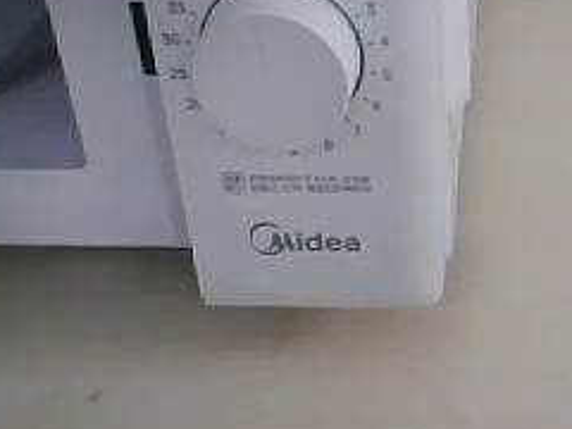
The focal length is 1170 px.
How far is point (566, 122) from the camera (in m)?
0.52
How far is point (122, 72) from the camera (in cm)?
37.2
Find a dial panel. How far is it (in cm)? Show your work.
Pixel: (284, 70)
Edges: (199, 37), (353, 93)
Apparent size = sqrt((353 - 199)^2 + (93 - 37)^2) = 164 px
Physical size ≈ 4.4 cm
Distance from the camera = focal length * physical size / apparent size = 1170 * 4.4 / 164 = 31.4 cm
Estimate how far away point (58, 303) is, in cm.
42.4
